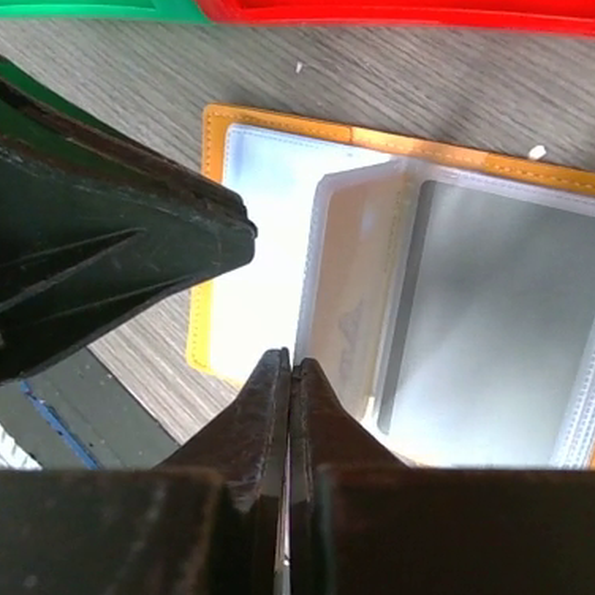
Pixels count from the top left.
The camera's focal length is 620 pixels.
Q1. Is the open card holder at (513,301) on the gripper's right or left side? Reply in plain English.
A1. To bring the tool in line with the open card holder at (513,301), nudge it right.

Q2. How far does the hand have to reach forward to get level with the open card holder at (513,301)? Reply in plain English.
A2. Along the tool axis, the open card holder at (513,301) sits beyond the tool tip by 2.8 centimetres.

